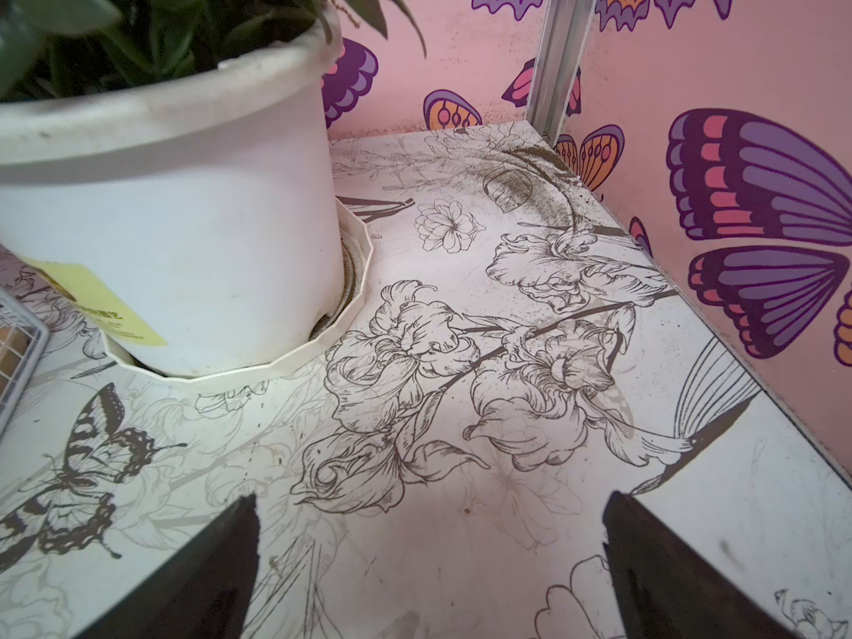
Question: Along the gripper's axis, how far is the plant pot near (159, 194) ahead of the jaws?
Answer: Close to 55 millimeters.

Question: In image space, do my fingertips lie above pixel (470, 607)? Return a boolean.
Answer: True.

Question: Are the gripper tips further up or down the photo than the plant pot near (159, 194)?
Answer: In the photo, the gripper tips appear further down.

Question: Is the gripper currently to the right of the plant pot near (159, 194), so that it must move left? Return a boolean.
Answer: True

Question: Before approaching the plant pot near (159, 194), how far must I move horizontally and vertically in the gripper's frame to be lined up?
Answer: Shift 88 millimeters left and 68 millimeters up.

